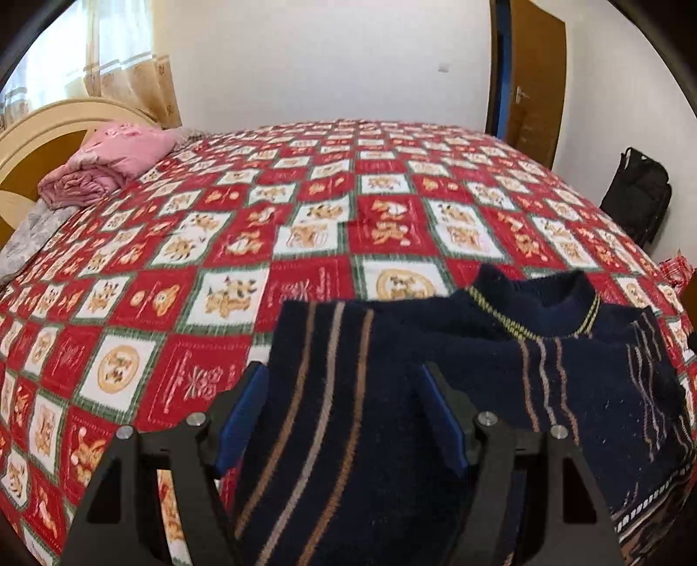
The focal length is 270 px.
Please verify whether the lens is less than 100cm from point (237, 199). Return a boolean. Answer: true
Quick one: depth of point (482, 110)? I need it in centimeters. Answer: 162.4cm
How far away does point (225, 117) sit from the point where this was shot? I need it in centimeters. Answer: 152.4cm
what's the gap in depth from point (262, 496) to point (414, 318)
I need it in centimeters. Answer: 7.7cm
